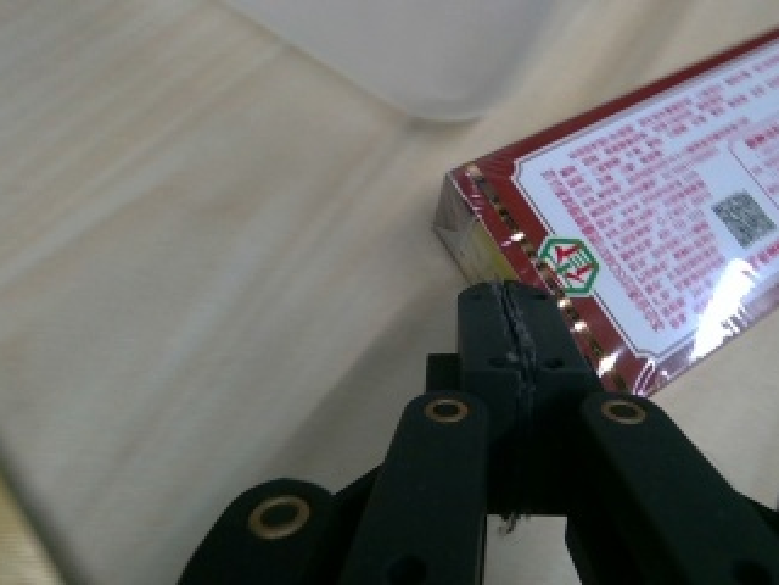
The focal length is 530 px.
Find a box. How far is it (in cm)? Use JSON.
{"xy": [673, 208], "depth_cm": 13.0}
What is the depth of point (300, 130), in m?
0.13
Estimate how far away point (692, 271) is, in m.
0.12
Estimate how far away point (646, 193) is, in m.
0.13
